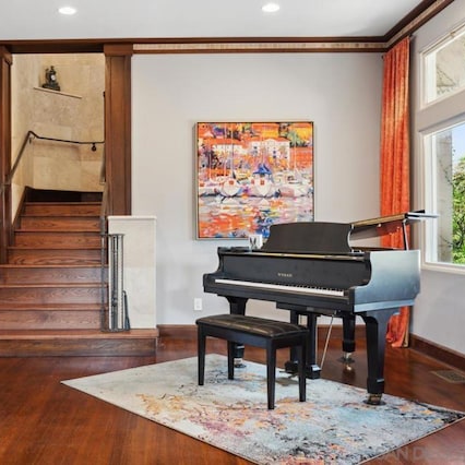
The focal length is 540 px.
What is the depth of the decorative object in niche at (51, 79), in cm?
812.9
